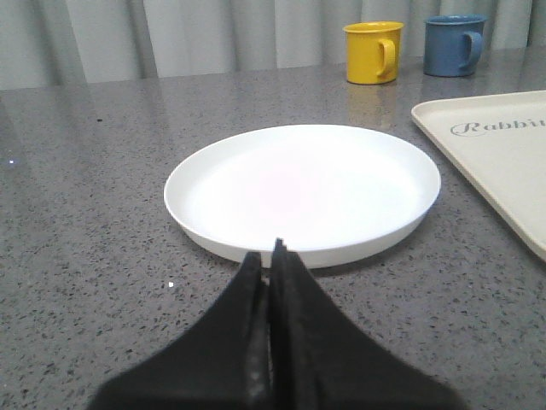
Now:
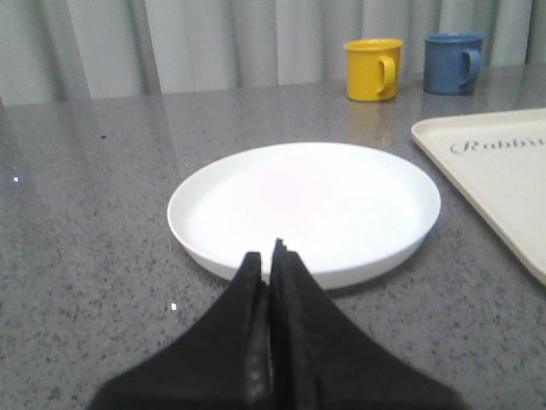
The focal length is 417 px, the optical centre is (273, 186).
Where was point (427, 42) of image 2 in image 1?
[428, 24]
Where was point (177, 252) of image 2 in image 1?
[174, 231]
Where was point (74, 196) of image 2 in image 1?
[70, 178]
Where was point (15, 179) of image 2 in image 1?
[11, 162]
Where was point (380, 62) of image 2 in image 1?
[381, 45]
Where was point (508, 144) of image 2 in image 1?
[509, 125]
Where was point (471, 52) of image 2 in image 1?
[472, 35]
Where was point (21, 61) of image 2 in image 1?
[16, 45]
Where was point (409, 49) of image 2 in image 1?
[409, 31]
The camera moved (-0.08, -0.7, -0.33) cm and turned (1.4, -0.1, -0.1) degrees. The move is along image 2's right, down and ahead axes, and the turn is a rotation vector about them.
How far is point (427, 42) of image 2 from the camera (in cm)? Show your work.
In image 1: (428, 24)
Lens distortion: small
Without the rotation = (428, 24) rotated by (-1.4, 0.1, 0.1) degrees = (428, 36)
Disparity in y = 36 - 42 = -6 px, too small to triangulate
Estimated depth: about 55.7 cm
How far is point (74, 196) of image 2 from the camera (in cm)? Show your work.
In image 1: (70, 178)
Lens distortion: small
Without the rotation = (70, 178) rotated by (-1.4, 0.1, 0.1) degrees = (71, 188)
Disparity in y = 188 - 196 = -8 px, too small to triangulate
Estimated depth: about 36.5 cm
